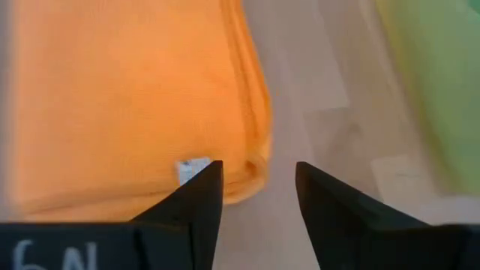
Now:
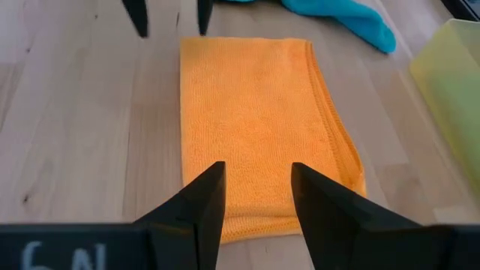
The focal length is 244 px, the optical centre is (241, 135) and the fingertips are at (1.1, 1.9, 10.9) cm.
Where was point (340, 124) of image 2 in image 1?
[256, 59]
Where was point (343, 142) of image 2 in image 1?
[256, 86]
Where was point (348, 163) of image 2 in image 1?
[258, 115]
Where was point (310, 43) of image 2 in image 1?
out of view
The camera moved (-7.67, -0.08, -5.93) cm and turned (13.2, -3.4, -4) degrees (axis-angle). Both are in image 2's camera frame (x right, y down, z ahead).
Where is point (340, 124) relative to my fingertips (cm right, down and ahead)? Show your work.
In image 1: (256, 59)
Lens distortion: small
Corrected for the turn = (256, 59) rotated by (-13.2, 3.4, 4) degrees = (273, 119)
Disparity in x = 273 - 340 = -67 px
Pixels from centre = 273 - 241 = 32 px
Depth = (focal length · move right - pixels from centre · move ahead) / disparity = (244 · (-7.67) - 32 · (-5.93)) / (-67) = (-1871.48 - (-189.76)) / (-67) = -1681.72 / (-67) = 25.1 cm
Right of the camera = (x - centre x) · depth / focal length = (340 - 241) · 25.1 / 244 = 10.2 cm
Down from the camera = (y - centre y) · depth / focal length = (124 - 135) · 25.1 / 244 = -1.1 cm
From the fingertips = (right, down, depth) - fingertips = (10.2, -1.1, 25.1) - (1.1, 1.9, 10.9) = (9.1, -3.0, 14.2) cm
Between the fingers? no
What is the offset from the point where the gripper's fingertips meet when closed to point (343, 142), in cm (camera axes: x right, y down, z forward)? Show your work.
In image 1: (256, 86)
Lens distortion: small
Corrected for the turn = (256, 86) rotated by (-13.2, 3.4, 4) degrees = (272, 144)
Disparity in x = 272 - 343 = -71 px
Pixels from centre = 272 - 241 = 31 px
Depth = (focal length · move right - pixels from centre · move ahead) / disparity = (244 · (-7.67) - 31 · (-5.93)) / (-71) = (-1871.48 - (-183.83)) / (-71) = -1687.65 / (-71) = 23.8 cm
Right of the camera = (x - centre x) · depth / focal length = (343 - 241) · 23.8 / 244 = 9.9 cm
Down from the camera = (y - centre y) · depth / focal length = (142 - 135) · 23.8 / 244 = 0.7 cm
From the fingertips = (right, down, depth) - fingertips = (9.9, 0.7, 23.8) - (1.1, 1.9, 10.9) = (8.8, -1.2, 12.9) cm
Between the fingers? no
